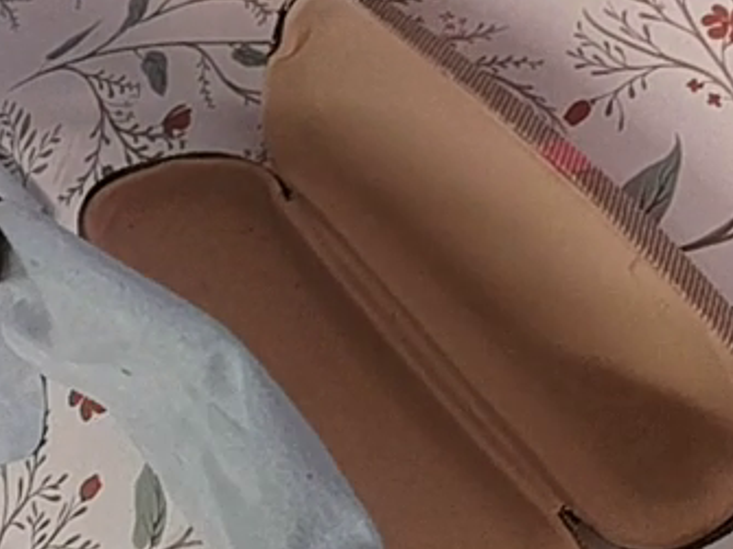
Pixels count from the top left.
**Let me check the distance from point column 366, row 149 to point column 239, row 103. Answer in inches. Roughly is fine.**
3

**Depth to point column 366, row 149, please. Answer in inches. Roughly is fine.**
7

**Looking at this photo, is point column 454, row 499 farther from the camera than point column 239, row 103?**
No.

